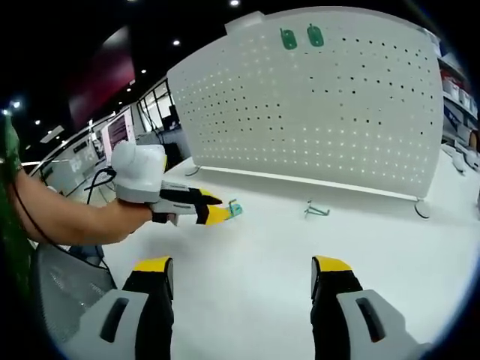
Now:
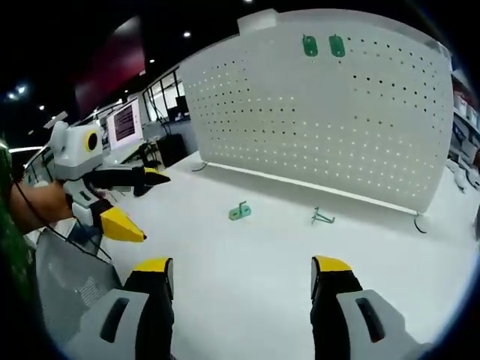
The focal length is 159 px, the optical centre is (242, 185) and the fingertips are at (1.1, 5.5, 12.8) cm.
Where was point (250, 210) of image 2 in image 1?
[241, 208]
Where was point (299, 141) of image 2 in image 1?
[287, 135]
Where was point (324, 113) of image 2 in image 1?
[310, 105]
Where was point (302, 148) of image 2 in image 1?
[291, 142]
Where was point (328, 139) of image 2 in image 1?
[317, 131]
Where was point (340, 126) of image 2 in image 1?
[327, 116]
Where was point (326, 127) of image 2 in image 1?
[313, 119]
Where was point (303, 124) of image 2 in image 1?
[289, 118]
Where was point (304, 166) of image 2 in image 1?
[294, 161]
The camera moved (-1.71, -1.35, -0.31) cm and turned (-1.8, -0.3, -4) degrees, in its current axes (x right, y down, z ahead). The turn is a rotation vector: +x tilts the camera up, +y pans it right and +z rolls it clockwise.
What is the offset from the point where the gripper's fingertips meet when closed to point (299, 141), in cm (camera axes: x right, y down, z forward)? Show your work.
Match in image 1: (287, 135)
Lens distortion: small
With the camera's turn undone = (287, 135) rotated by (1.8, 0.3, 4) degrees = (292, 133)
Parallax in y = 133 - 141 = -8 px, too small to triangulate
Estimated depth ≈ 31.6 cm
Right of the camera ≈ 12.3 cm
Down from the camera ≈ -9.5 cm
From the fingertips = (right, down, depth) - fingertips = (12.3, -9.5, 31.6) - (1.1, 5.5, 12.8) = (11.2, -15.0, 18.8) cm
Is that point where the fingertips would close? no
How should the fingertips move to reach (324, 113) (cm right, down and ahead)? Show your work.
Match in image 1: (310, 105)
Lens distortion: too large to triangulate
Estimated depth ≈ 25.0 cm
Right of the camera ≈ 15.6 cm
Down from the camera ≈ -13.7 cm
From the fingertips = (right, down, depth) - fingertips = (15.6, -13.7, 25.0) - (1.1, 5.5, 12.8) = (14.5, -19.2, 12.2) cm
Is that point where the fingertips would close? no
